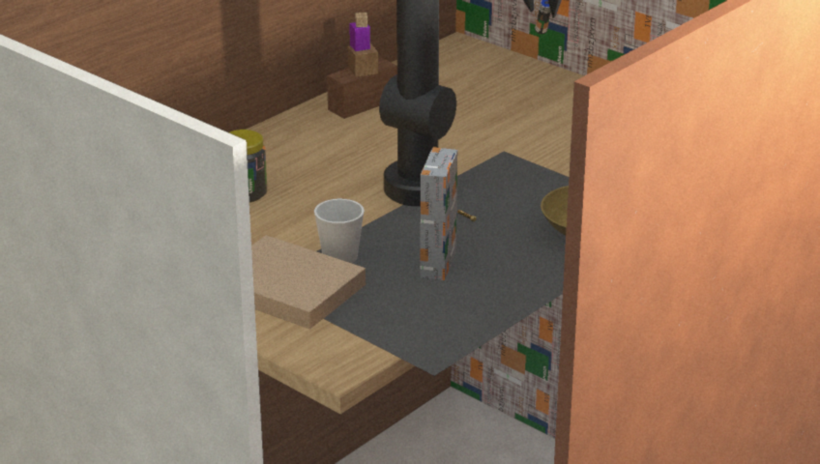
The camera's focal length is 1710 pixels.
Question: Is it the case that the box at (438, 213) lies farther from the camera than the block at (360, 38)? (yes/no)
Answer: no

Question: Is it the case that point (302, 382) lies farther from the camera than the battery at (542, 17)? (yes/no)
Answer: no

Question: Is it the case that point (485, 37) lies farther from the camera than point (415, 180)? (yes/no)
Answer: yes

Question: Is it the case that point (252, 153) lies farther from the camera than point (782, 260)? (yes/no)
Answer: yes

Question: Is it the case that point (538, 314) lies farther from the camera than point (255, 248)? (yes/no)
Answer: yes

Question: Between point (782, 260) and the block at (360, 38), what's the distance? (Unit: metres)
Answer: 0.97

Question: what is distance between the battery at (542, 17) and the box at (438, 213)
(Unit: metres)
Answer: 0.62

